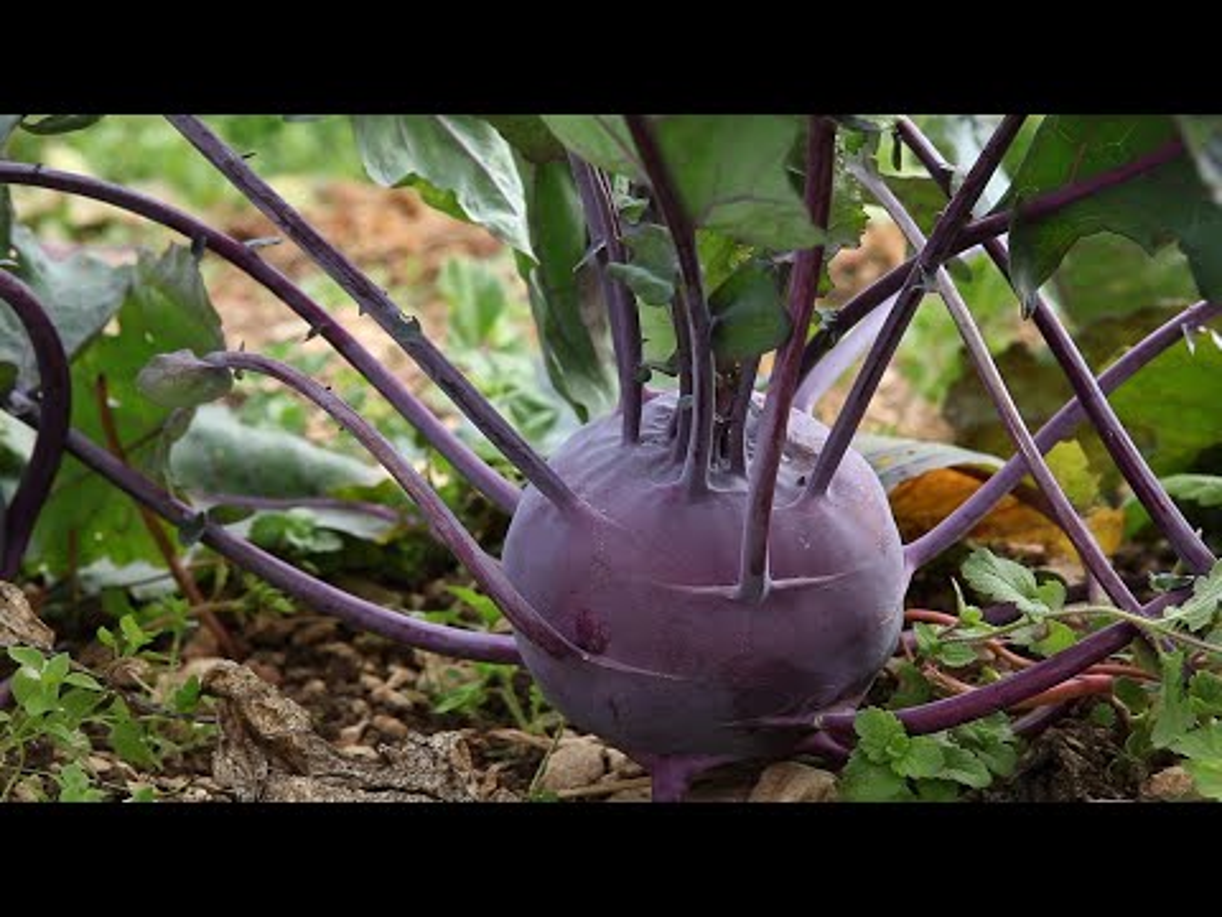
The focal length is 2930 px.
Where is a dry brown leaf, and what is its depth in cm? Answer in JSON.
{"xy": [1001, 520], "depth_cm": 82.7}
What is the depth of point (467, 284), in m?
1.048
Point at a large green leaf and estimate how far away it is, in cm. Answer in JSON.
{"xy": [136, 419], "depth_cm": 82.9}
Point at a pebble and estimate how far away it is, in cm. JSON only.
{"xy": [793, 785], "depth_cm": 65.2}
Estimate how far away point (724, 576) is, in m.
0.632
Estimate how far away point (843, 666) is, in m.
0.643
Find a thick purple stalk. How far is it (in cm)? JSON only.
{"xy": [286, 571], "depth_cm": 70.5}
